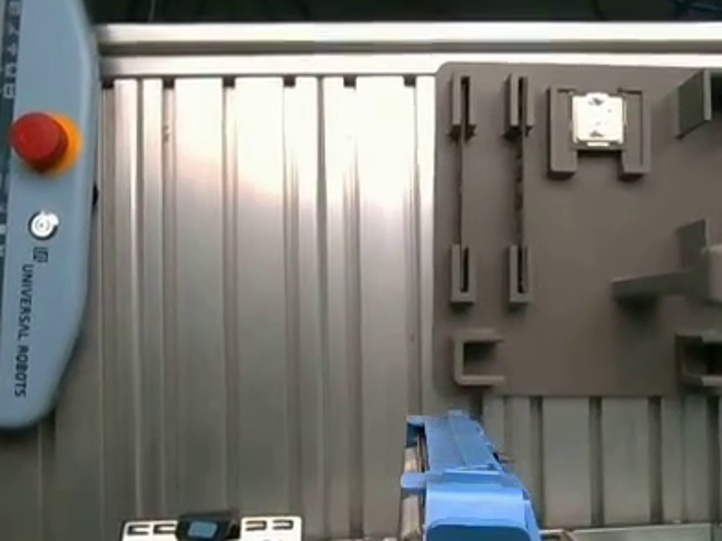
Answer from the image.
- narrower than 5.8 centimetres, the round knob @ column 39, row 139? (Y/N)
= Y
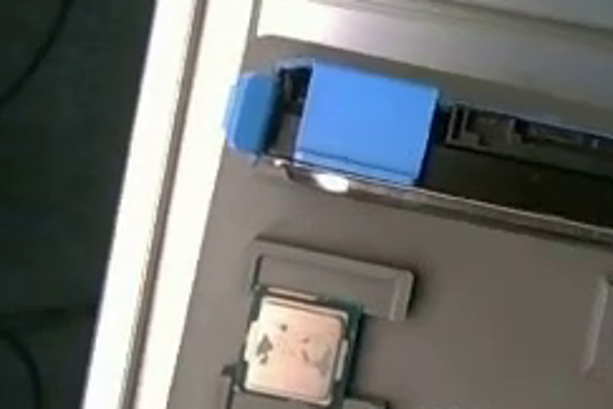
- narrower than 7 centimetres, the processor chip? (Y/N)
= Y
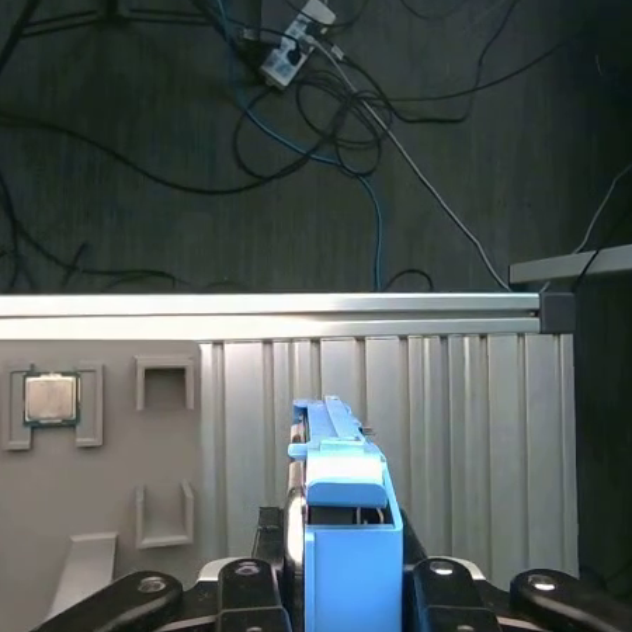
- narrower than 5 centimetres, the small square chip? (Y/N)
= Y
